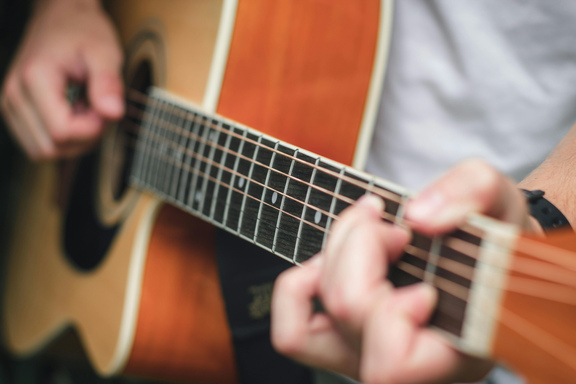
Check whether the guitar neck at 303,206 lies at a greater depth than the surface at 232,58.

No

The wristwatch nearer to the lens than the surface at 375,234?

No

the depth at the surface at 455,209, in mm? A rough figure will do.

Roughly 316 mm.

